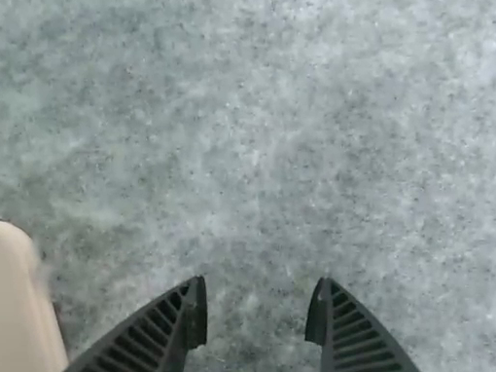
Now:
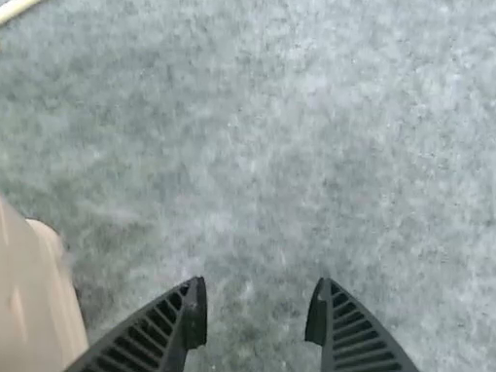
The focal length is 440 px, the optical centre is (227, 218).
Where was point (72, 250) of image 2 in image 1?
[48, 258]
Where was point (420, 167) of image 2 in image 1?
[448, 158]
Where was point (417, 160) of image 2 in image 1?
[445, 148]
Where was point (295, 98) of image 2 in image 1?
[305, 72]
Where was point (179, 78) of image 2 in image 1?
[169, 46]
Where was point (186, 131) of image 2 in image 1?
[177, 113]
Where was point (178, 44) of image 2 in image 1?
[167, 2]
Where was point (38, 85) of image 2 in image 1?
[2, 55]
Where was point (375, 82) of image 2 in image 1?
[400, 51]
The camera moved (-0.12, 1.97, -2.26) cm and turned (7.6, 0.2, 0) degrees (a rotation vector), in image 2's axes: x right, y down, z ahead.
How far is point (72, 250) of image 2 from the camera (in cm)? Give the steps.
Same point in image 1: (48, 258)
Lens distortion: small
Corrected for the turn = (48, 258) rotated by (-7.6, -0.2, 0) degrees = (42, 318)
Disparity in y = 318 − 250 = 68 px
Pixels from centre = 318 − 218 = 100 px
Depth = (focal length × move down − pixels from centre × move ahead) ÷ disparity = (440 × 1.97 − 100 × (-2.26)) ÷ 68 = (866.8 − (-226)) ÷ 68 = 1092.8 ÷ 68 = 16.1 cm
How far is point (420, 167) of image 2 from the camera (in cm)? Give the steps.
Same point in image 1: (448, 158)
Lens distortion: small
Corrected for the turn = (448, 158) rotated by (-7.6, -0.2, 0) degrees = (444, 217)
Disparity in y = 217 − 167 = 50 px
Pixels from centre = 217 − 218 = -1 px
Depth = (focal length × move down − pixels from centre × move ahead) ÷ disparity = (440 × 1.97 − (-1) × (-2.26)) ÷ 50 = (866.8 − 2.26) ÷ 50 = 864.54 ÷ 50 = 17.3 cm
